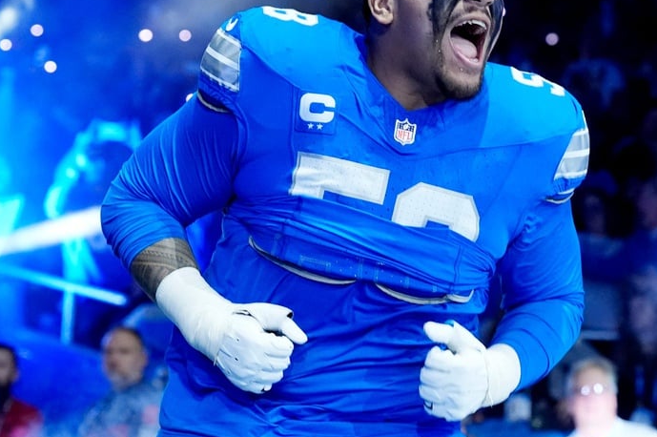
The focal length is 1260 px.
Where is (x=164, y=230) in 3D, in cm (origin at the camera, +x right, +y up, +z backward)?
(-27, -2, -210)

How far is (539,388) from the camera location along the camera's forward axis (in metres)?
5.01

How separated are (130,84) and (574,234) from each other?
4871 millimetres

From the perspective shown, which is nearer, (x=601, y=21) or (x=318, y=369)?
(x=318, y=369)

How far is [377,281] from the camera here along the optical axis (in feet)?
6.53

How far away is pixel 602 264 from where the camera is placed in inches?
219

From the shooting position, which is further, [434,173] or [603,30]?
[603,30]

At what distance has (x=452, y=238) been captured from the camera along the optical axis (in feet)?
6.62

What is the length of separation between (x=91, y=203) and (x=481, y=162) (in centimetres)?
496

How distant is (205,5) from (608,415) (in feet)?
11.3

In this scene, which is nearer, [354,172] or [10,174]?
[354,172]

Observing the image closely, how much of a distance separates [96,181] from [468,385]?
201 inches

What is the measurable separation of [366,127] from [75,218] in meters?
4.94

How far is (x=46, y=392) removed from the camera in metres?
5.92

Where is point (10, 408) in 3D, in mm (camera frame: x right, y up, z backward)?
(-1329, -794, -5208)

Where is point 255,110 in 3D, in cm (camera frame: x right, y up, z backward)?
(-12, 18, -204)

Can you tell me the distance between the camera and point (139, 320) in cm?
629

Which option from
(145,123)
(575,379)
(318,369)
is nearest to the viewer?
(318,369)

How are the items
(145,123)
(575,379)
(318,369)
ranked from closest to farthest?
(318,369)
(575,379)
(145,123)

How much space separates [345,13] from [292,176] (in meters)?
4.90

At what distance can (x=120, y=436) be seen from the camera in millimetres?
5017

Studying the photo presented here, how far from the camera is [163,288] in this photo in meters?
2.03

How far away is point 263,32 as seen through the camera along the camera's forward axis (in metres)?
2.08
